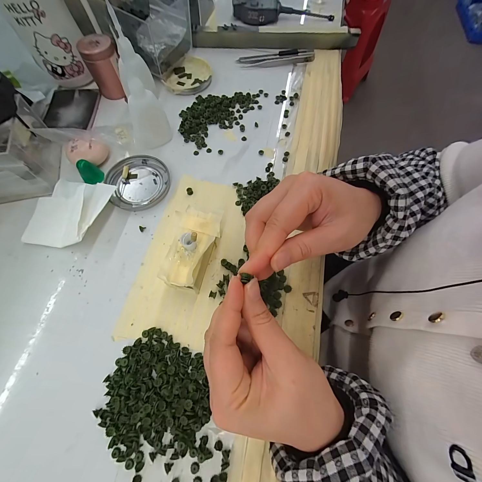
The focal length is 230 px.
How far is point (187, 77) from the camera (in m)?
0.368
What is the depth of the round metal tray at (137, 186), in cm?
29.6
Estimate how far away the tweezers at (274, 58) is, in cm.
39.4
